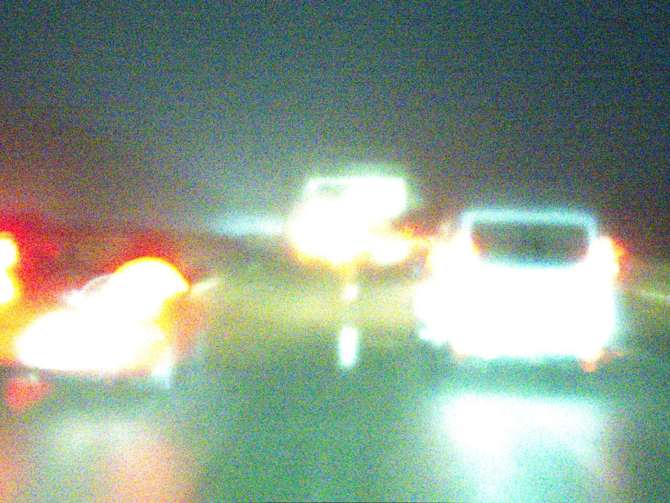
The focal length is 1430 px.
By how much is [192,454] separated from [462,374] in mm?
4051

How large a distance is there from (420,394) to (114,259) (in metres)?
3.82

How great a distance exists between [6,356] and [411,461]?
10.2 feet

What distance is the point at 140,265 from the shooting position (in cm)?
1085

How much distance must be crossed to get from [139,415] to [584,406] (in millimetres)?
4491

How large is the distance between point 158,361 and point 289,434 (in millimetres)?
1127

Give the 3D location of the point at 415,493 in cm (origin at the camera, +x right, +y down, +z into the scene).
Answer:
(49, 144, 862)

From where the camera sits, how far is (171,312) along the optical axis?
11.9 meters

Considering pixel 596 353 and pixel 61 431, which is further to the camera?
pixel 596 353

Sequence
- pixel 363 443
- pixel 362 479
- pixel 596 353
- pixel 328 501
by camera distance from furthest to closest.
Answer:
pixel 596 353 → pixel 363 443 → pixel 362 479 → pixel 328 501

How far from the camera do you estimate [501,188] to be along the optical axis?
13.5 metres

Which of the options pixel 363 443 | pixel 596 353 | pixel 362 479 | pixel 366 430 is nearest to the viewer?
pixel 362 479

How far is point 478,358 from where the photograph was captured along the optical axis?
520 inches

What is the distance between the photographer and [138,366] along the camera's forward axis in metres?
10.7

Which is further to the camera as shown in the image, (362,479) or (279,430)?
(279,430)

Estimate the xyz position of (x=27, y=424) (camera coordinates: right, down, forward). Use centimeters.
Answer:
(-229, 128, 1069)

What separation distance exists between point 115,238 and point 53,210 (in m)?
0.69

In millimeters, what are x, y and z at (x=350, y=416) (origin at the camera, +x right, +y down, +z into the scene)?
(131, 1374, 12010)

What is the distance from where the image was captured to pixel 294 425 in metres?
11.4

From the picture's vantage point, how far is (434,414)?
12495 mm

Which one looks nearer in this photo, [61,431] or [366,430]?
[61,431]

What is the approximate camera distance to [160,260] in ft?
35.2

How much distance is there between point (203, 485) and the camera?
8.71m
